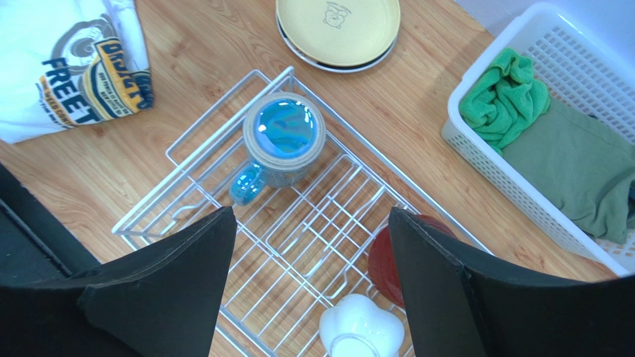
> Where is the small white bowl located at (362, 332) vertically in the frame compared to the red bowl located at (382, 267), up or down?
down
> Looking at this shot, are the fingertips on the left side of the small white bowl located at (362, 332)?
yes
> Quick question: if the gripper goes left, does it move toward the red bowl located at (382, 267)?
no
